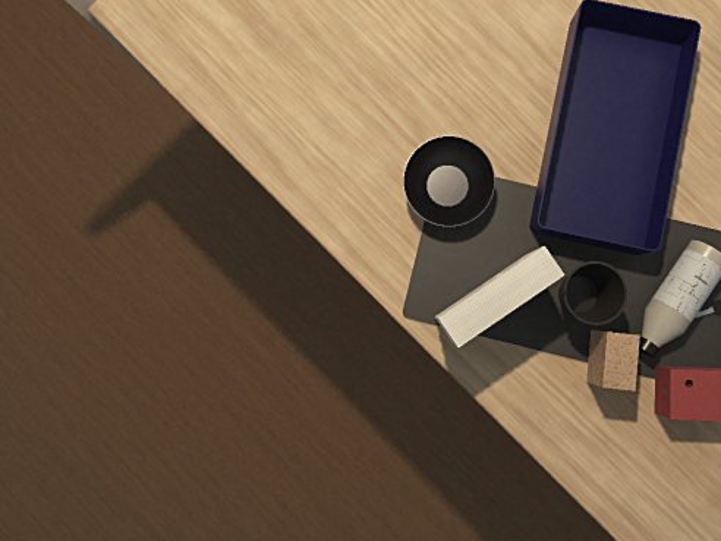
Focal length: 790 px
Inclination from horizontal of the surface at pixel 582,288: 1 deg
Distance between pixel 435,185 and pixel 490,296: 20.9 cm
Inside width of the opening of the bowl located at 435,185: 11.4 cm
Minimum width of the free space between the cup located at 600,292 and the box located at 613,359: 1.1 cm
